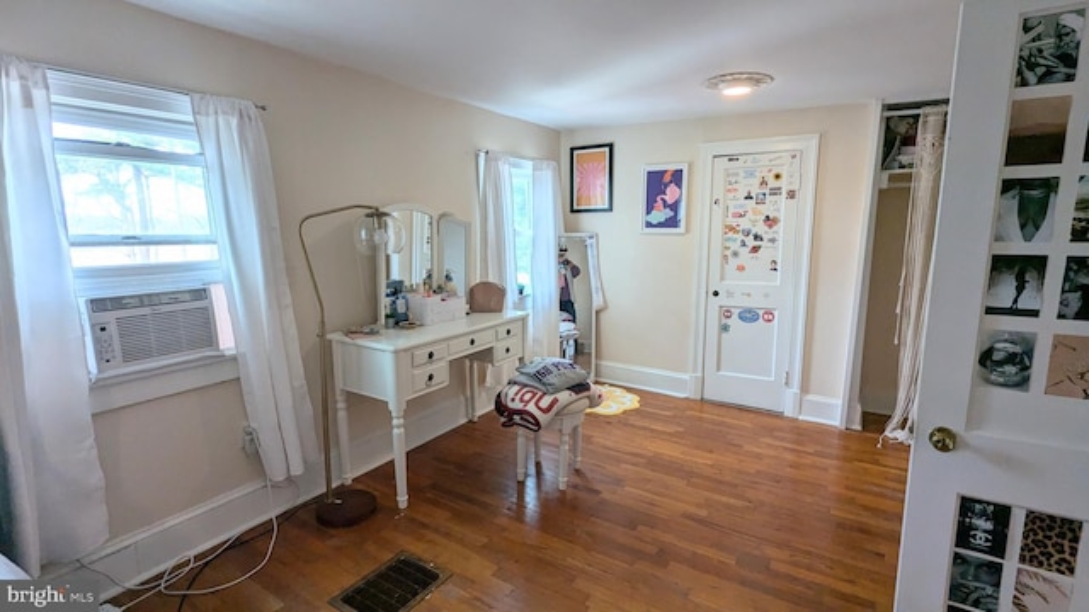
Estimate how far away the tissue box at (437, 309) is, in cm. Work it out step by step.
Opposite edges: (408, 309), (466, 310)
True size ~ 34.9 cm
Apparent size = sqrt((466 - 408)**2 + (310 - 309)**2) = 58 px
Focal length ~ 510 px
Distance from the camera = focal length * true size / apparent size = 510 * 34.9 / 58 = 306.9 cm
